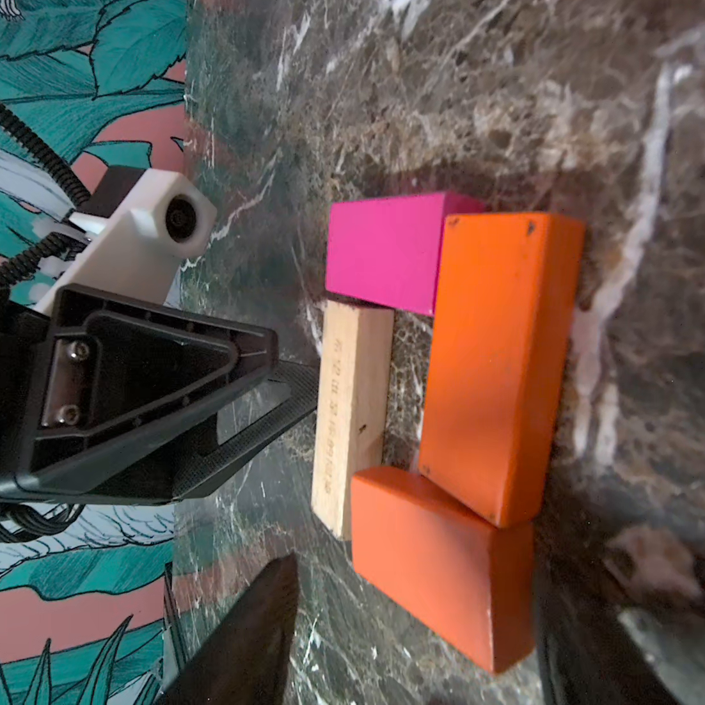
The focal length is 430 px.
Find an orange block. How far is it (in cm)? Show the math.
Location: (508, 277)
Edges: (473, 510), (517, 213)
Apparent span = sqrt((517 - 473)^2 + (510 - 213)^2) = 300 px
Physical span ≈ 6.0 cm
Distance = focal length * physical span / apparent span = 430 * 6.0 / 300 = 8.6 cm
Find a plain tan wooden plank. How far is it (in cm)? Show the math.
Location: (354, 373)
Edges: (340, 538), (360, 306)
Apparent span = sqrt((360 - 340)^2 + (538 - 306)^2) = 233 px
Physical span ≈ 7.3 cm
Distance = focal length * physical span / apparent span = 430 * 7.3 / 233 = 13.5 cm
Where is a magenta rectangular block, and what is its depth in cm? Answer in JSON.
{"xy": [384, 234], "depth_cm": 12.2}
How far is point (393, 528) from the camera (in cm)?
11.7
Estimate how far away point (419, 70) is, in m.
0.134
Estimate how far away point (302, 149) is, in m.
0.205
